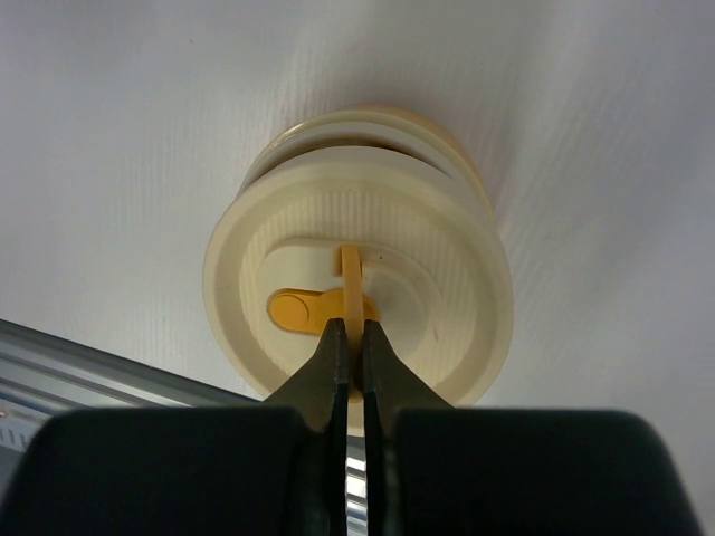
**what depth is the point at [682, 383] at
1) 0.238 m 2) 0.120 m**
1) 0.238 m

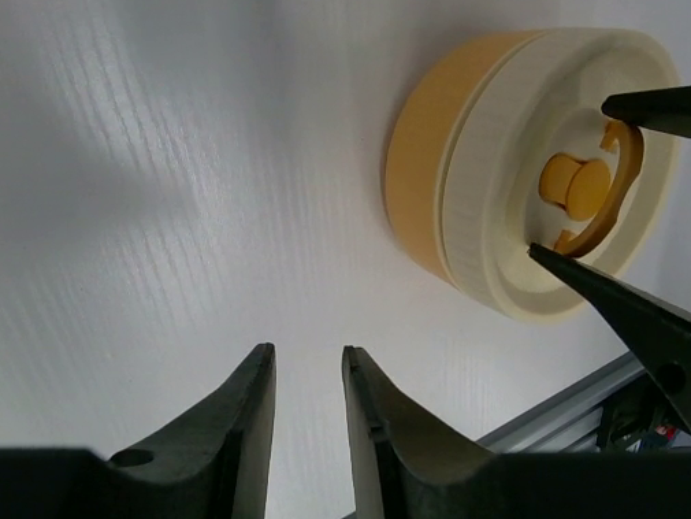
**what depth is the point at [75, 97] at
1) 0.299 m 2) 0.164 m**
2) 0.164 m

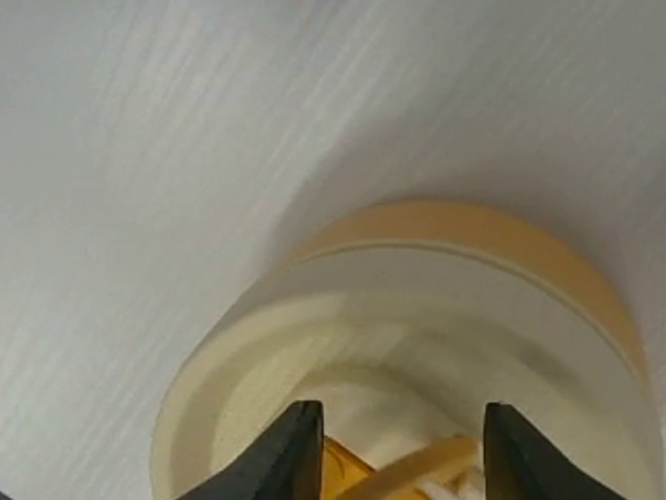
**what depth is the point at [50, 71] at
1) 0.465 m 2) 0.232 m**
2) 0.232 m

